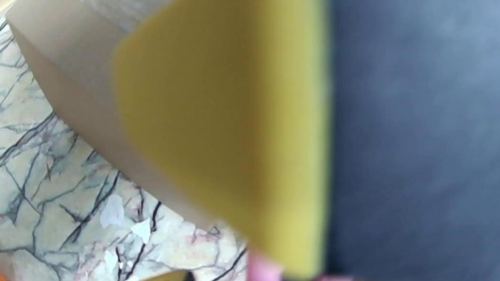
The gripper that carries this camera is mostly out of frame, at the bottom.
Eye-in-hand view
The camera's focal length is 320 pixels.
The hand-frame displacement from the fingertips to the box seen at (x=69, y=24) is 12.4 centimetres to the left, 6.3 centimetres up and 13.7 centimetres forward.
